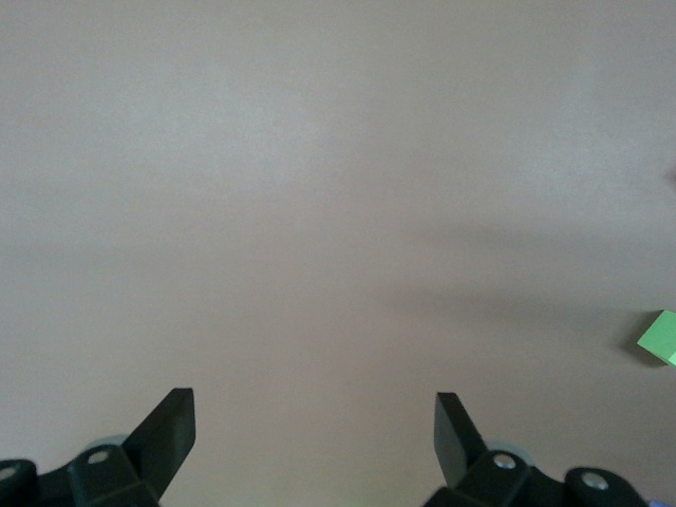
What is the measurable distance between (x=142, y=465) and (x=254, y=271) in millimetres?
482

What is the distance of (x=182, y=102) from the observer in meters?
0.546

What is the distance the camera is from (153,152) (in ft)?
1.844

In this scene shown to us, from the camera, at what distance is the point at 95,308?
2.017 ft

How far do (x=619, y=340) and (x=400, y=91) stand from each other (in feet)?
1.518

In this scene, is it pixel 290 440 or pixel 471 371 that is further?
pixel 290 440

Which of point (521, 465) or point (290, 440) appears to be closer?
point (521, 465)

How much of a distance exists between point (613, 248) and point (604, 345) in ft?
0.462

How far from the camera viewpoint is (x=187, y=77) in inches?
21.23

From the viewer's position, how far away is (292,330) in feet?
1.979

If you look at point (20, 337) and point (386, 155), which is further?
point (20, 337)

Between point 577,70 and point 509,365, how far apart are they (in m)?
0.405

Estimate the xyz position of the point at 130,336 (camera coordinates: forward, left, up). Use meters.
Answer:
(0.621, 0.322, -0.120)

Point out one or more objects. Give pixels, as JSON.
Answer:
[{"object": "green cube", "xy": [662, 337]}]

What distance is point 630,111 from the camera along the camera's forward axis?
0.516 metres

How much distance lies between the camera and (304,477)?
0.652 metres

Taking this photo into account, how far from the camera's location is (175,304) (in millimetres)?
606

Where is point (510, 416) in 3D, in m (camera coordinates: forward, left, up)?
(0.609, -0.254, -0.238)
